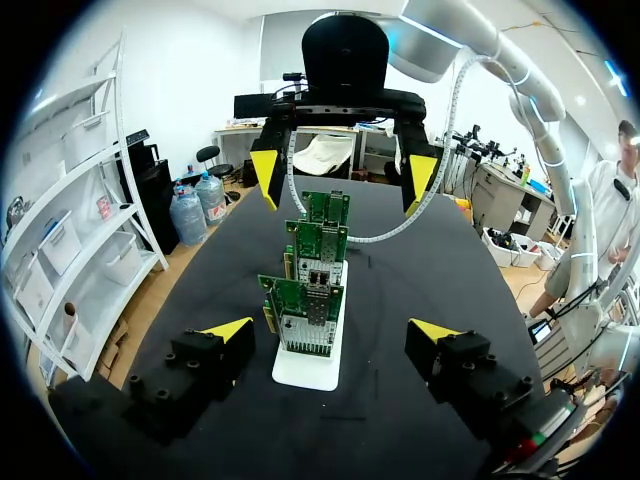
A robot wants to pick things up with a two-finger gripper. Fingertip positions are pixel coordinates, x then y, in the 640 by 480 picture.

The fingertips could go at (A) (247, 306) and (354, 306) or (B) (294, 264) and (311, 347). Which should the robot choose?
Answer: A

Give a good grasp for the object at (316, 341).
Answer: [[251, 300], [351, 304]]

